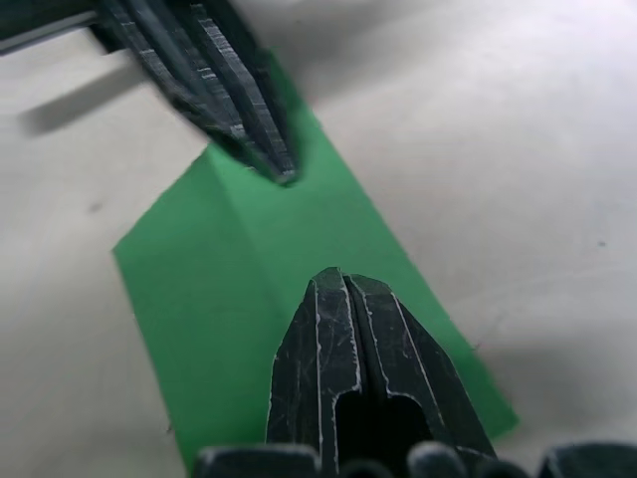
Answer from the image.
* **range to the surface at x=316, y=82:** 123 millimeters
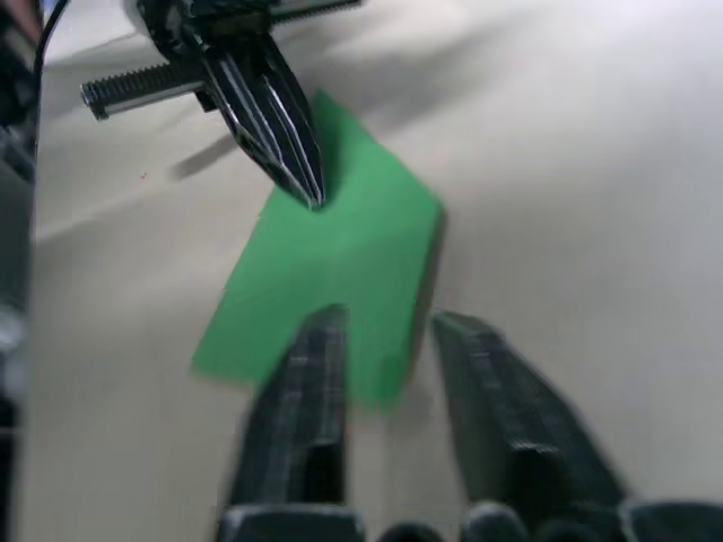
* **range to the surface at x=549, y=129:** 153 millimeters
